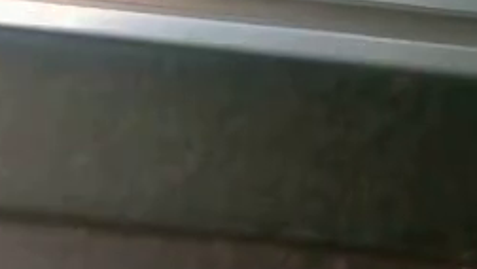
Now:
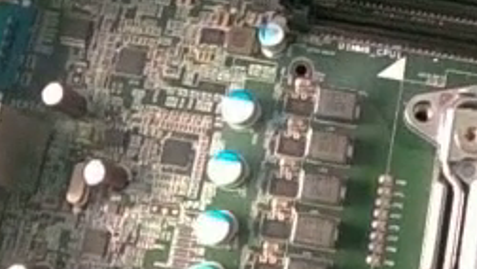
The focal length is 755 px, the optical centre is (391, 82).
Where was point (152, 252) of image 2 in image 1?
out of view
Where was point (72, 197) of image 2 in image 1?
out of view
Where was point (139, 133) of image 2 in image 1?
out of view
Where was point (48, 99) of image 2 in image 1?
out of view
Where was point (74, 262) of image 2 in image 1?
out of view
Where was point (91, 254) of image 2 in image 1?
out of view
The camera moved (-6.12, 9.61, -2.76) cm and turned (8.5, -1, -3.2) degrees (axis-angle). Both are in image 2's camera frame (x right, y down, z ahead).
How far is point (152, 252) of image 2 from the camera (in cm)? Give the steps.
In image 1: out of view, so can't triangulate
Depth by eye ≈ 17.9 cm
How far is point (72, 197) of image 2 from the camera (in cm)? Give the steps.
In image 1: out of view, so can't triangulate
Depth by eye ≈ 17.8 cm
